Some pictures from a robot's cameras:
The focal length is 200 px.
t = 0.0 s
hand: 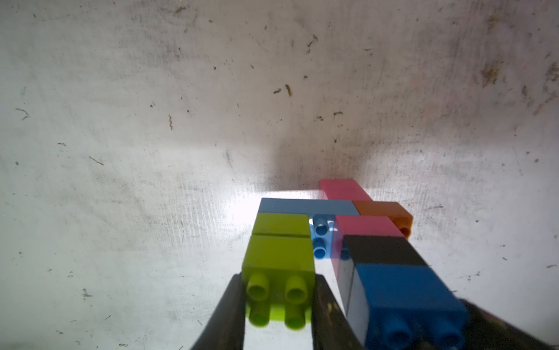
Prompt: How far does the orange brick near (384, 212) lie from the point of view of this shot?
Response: 11.9 cm

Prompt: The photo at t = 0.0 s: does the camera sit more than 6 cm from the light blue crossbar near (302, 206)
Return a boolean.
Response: True

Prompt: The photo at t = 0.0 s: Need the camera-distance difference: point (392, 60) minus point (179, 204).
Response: -3.4 cm

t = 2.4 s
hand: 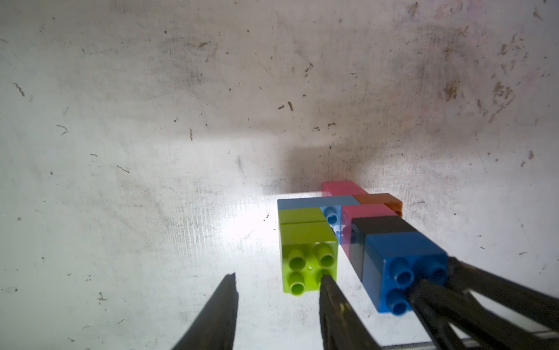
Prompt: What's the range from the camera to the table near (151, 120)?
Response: 18.0 cm

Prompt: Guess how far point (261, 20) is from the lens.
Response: 16.5 cm

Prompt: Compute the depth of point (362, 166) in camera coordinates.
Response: 19.8 cm

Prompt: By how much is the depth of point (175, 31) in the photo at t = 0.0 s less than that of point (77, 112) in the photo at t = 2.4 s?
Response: 3.8 cm

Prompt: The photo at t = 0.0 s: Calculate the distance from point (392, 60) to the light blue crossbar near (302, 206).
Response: 12.2 cm

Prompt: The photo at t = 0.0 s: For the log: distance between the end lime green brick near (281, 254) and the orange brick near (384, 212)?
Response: 7.2 cm

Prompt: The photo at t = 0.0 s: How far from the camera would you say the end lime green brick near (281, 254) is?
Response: 8.9 cm

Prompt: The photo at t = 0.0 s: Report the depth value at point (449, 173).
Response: 17.2 cm

